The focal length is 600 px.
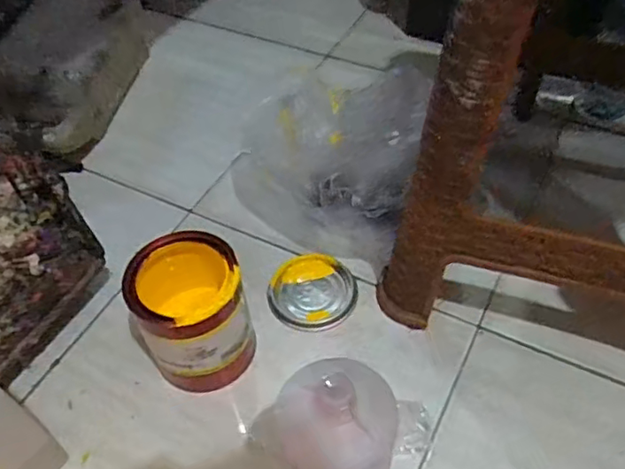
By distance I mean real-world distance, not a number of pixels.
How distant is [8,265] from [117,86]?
0.44 meters

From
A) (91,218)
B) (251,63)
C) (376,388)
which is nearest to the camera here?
(376,388)

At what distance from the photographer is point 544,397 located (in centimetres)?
59.8

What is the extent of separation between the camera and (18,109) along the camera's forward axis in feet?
2.62

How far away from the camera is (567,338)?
642 mm

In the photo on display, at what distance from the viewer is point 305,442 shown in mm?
392

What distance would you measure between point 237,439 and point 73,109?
1.663ft

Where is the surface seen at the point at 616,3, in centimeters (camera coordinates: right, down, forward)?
(41.5, -31.6, 81.6)

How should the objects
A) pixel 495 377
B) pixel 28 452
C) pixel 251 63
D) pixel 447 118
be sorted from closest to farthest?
pixel 447 118 < pixel 28 452 < pixel 495 377 < pixel 251 63

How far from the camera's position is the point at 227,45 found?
3.474 feet

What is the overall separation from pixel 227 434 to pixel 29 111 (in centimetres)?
50.7

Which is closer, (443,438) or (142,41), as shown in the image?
(443,438)

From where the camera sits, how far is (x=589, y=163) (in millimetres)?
814

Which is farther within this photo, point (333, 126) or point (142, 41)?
point (142, 41)

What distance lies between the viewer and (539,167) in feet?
2.78

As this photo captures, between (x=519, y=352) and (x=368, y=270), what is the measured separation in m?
0.19

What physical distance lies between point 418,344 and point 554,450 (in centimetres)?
16.7

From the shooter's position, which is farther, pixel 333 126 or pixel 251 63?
pixel 251 63

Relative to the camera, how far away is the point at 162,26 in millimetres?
1097

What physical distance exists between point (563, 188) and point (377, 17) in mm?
457

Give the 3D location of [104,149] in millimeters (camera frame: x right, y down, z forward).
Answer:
(-307, -124, 880)

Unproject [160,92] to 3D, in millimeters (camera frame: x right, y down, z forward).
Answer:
(-247, -231, 972)

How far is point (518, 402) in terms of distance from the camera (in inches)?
23.70
